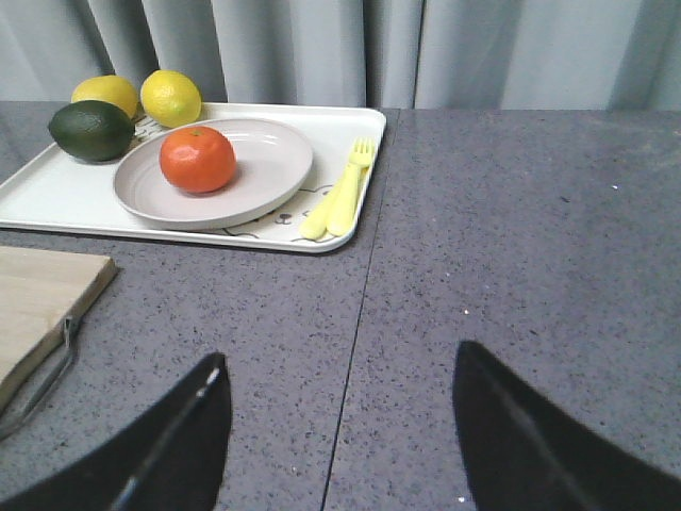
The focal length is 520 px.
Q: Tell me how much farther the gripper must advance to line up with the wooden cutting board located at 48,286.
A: About 10.9 inches.
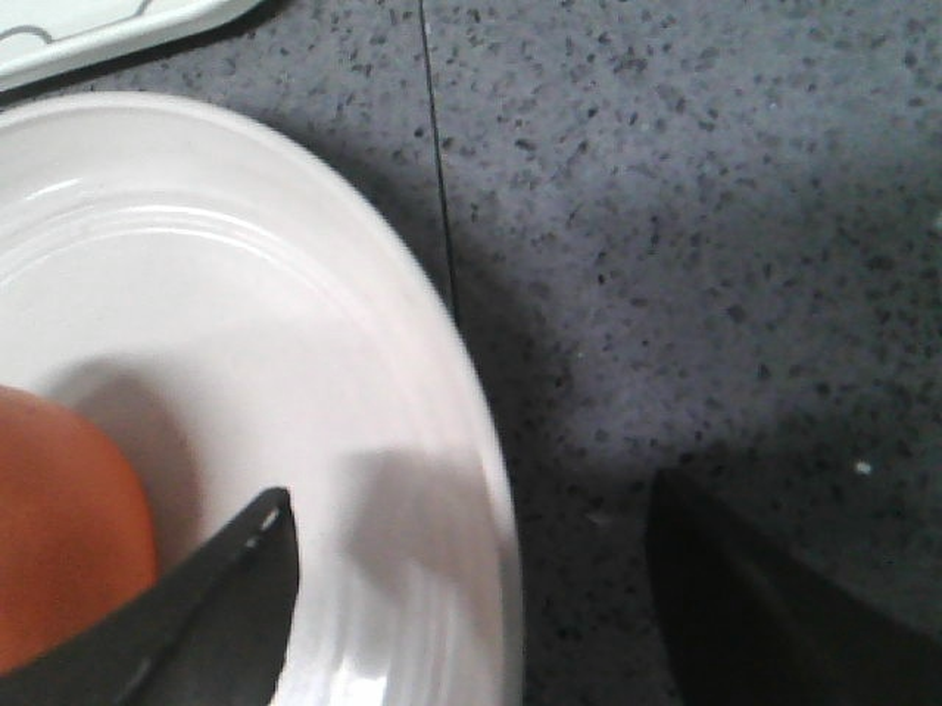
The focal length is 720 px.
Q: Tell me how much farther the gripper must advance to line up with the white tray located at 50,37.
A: About 4.2 inches.
